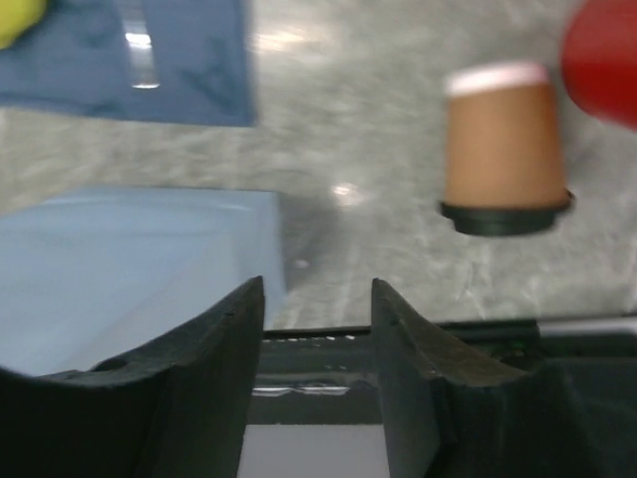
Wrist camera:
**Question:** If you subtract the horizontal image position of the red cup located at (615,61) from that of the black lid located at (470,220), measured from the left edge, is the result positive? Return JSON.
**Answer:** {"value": "no"}

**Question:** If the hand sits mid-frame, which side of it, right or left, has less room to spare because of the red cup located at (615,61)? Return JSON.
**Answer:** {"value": "right"}

